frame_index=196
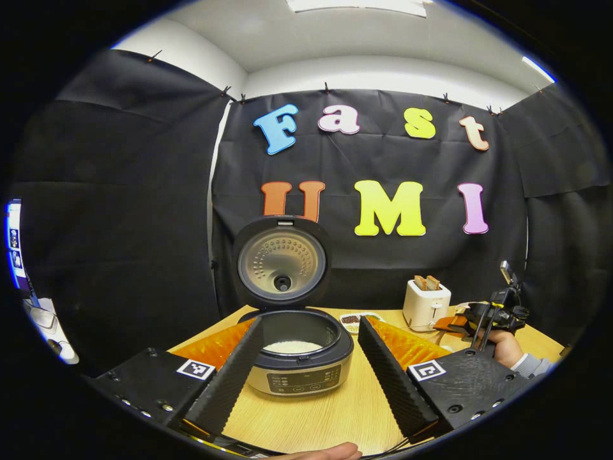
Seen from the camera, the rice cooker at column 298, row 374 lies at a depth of 23 centimeters.
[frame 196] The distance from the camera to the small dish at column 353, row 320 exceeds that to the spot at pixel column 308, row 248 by 22 centimeters.
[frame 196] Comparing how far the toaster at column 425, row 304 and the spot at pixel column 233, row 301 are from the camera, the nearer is the toaster at column 425, row 304.
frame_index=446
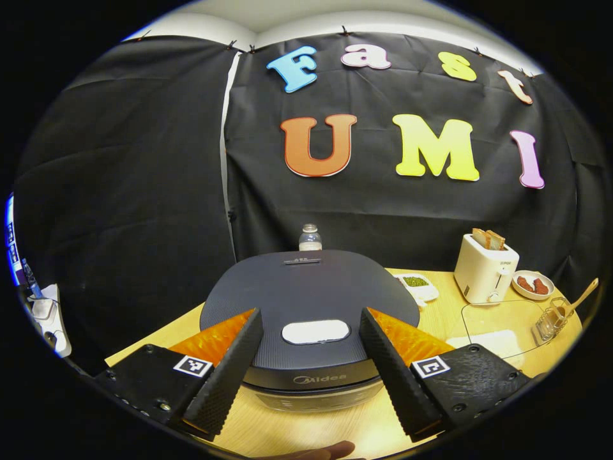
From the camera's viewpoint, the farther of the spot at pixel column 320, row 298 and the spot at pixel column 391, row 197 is the spot at pixel column 391, row 197.
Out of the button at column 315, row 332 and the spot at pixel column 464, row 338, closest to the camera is the button at column 315, row 332.
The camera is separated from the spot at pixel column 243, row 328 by 11 centimeters.
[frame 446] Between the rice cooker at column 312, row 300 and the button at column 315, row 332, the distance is 4 centimeters.
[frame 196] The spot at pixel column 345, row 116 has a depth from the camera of 94 centimeters.
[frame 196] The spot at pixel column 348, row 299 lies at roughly 90 centimeters from the camera.
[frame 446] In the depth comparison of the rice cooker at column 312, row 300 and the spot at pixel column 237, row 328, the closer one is the spot at pixel column 237, row 328.
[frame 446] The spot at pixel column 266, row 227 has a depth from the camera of 89 centimeters.
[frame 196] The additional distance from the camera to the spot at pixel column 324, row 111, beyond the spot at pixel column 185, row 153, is 13 centimeters.
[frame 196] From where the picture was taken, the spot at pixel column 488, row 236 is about 73 centimeters away.
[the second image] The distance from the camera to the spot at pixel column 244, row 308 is 16 centimeters.
